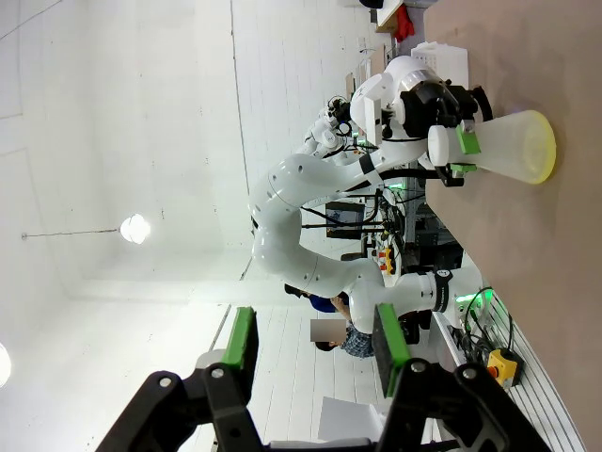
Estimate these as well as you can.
Need depth of the spot at pixel (529,309) from the camera. (in meters)
About 0.4 m
what's the gap in depth from the spot at pixel (448,22) to the spot at pixel (41,70)
(in meters)
About 2.3 m
What's the z-distance of the spot at pixel (279,401) from the camera (meters)?
About 2.2 m
please estimate depth for the spot at pixel (166,193)
(in meters)
About 4.5 m
what's the real distance the spot at pixel (448,22) to the spot at pixel (198,219)
(in meters)
About 4.4 m
